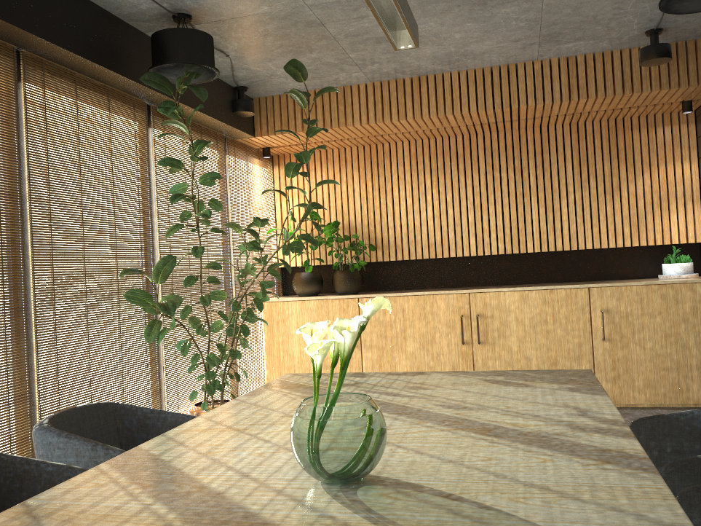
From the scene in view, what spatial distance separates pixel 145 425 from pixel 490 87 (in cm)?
465

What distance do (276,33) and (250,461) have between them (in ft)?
12.9

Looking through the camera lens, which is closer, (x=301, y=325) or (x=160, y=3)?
(x=160, y=3)

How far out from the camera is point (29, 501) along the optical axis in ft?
6.29

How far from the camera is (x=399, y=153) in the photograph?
778 centimetres

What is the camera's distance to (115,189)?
4943mm

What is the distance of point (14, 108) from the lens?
398 cm

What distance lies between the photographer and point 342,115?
6.79 m

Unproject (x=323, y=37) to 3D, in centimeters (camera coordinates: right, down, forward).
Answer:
(-22, -187, 533)

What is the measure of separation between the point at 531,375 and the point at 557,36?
3.44 meters

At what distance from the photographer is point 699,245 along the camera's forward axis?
23.4 ft

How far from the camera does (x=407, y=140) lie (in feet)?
25.4

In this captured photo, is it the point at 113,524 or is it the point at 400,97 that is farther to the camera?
the point at 400,97

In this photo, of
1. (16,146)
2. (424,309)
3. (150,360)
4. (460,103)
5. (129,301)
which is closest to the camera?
(16,146)

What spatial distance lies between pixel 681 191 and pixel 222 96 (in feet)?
16.3

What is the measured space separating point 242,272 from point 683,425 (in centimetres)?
416

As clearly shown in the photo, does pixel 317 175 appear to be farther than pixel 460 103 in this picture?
Yes

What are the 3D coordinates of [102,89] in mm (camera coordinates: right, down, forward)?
(-1875, -1311, 4855)

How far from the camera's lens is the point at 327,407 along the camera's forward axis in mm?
1867

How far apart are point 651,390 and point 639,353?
15.2 inches

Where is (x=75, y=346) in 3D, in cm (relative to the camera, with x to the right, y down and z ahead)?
(-188, 57, 441)

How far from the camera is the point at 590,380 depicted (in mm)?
3292

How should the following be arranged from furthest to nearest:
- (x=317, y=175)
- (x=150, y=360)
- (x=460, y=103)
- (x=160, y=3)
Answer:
1. (x=317, y=175)
2. (x=460, y=103)
3. (x=150, y=360)
4. (x=160, y=3)
